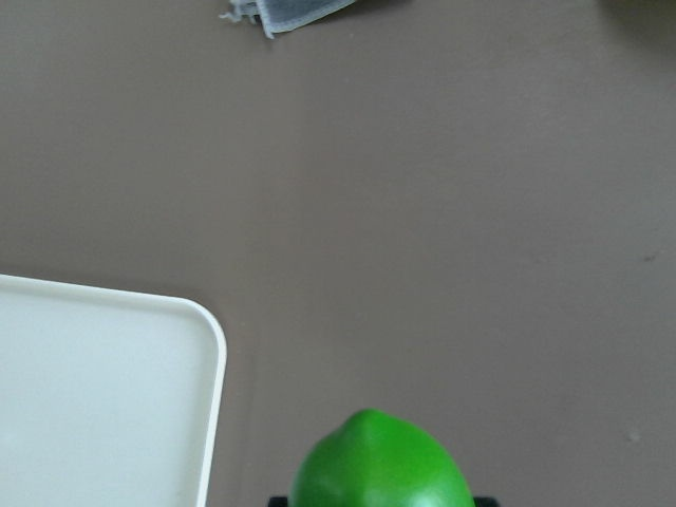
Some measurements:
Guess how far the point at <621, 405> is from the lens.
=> roughly 25.1 cm
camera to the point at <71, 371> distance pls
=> roughly 32.7 cm
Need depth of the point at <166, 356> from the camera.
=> roughly 31.3 cm
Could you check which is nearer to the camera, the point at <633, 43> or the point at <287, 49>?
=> the point at <633, 43>
